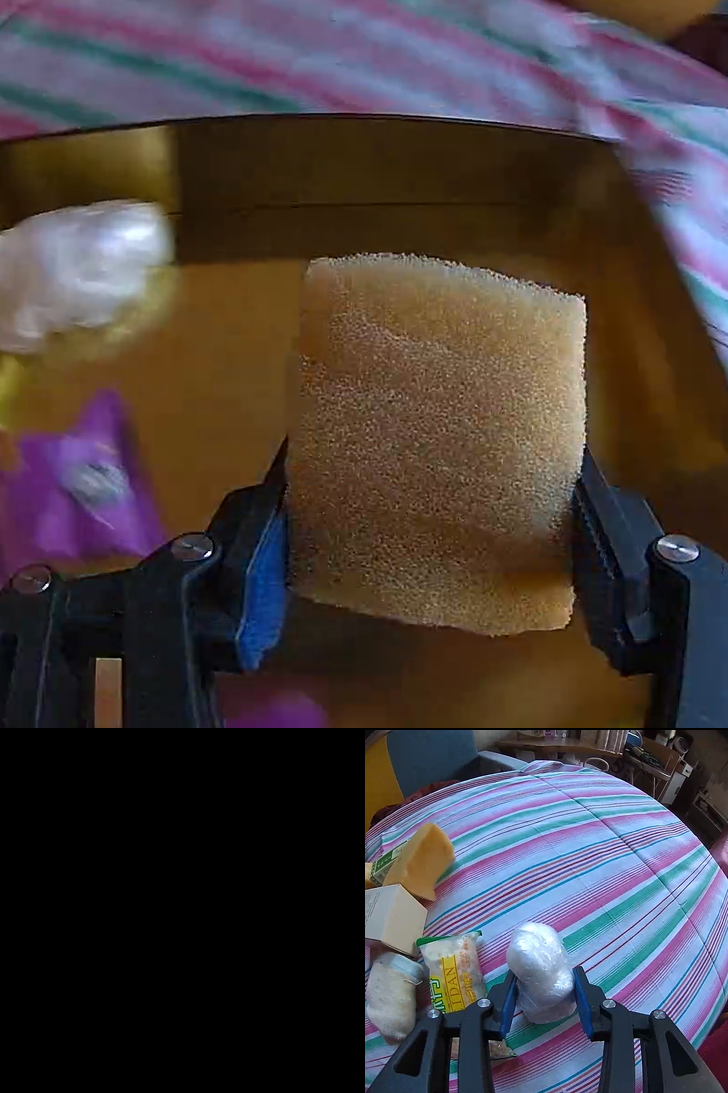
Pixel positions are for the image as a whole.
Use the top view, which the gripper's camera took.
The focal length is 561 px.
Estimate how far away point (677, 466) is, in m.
0.216
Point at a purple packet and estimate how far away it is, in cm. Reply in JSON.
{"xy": [57, 489], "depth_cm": 12.2}
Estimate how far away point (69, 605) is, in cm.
6.1
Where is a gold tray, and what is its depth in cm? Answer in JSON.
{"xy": [673, 312], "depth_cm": 21.9}
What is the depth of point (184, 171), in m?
0.189
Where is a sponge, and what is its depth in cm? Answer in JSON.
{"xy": [435, 438], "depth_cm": 9.7}
